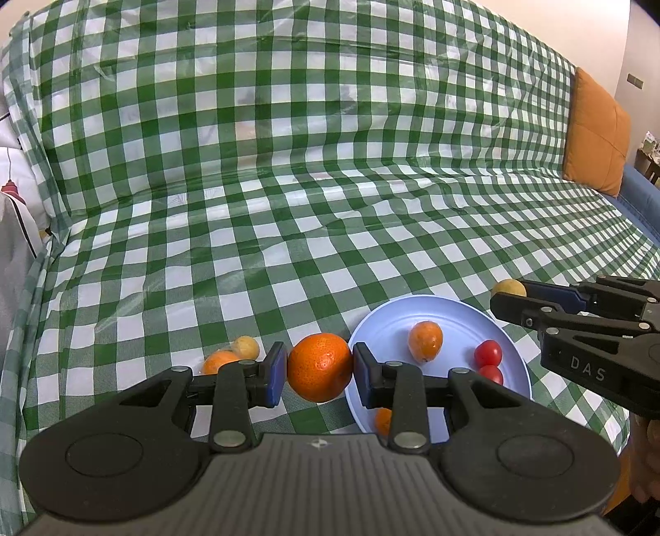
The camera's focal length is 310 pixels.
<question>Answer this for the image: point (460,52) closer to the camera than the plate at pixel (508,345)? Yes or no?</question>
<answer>no</answer>
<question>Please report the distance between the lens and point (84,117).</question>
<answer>Point (84,117) sits about 314mm away.</answer>
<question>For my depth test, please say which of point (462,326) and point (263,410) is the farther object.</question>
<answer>Looks like point (462,326).</answer>
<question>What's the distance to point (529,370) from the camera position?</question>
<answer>Around 292mm.</answer>
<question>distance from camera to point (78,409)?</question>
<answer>I'd say 203mm.</answer>
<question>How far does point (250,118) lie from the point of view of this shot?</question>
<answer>The camera is 446mm from point (250,118).</answer>
